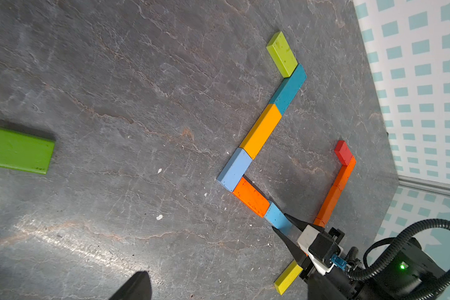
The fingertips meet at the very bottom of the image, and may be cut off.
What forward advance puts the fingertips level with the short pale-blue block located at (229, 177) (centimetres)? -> 21.5 centimetres.
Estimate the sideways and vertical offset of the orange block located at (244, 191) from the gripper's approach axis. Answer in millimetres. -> 29 millimetres to the right; 101 millimetres down.
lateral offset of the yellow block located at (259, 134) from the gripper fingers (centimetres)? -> 5.2 centimetres to the right.
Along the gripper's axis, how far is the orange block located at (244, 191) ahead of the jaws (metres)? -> 0.224 metres.
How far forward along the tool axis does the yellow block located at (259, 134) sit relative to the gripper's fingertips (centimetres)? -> 26.0 centimetres.
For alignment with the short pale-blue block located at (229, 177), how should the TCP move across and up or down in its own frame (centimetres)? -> 0.5 centimetres to the right; 7.0 centimetres down.
